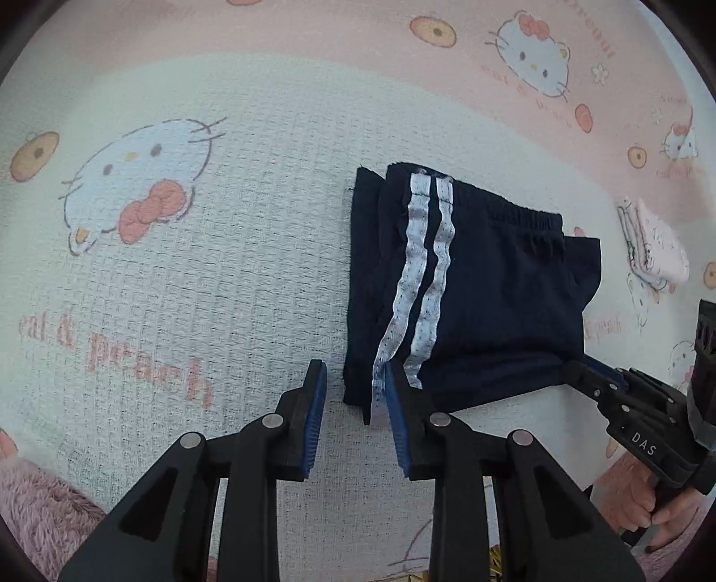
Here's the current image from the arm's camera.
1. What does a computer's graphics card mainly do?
It produces the images that are shown on the screen.
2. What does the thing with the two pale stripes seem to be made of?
It seems to be made of soft, dark fabric.
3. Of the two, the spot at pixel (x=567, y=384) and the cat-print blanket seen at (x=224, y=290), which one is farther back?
the spot at pixel (x=567, y=384)
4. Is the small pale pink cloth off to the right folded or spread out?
It is folded into a small bundle.
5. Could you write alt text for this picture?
Black gripper jaws reach toward a folded navy garment with white stripes on a pastel cartoon-cat cloth, with a second gripper held at the right.
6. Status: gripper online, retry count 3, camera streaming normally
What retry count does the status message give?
3
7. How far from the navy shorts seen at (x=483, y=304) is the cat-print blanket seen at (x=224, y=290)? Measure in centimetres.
13.3 centimetres
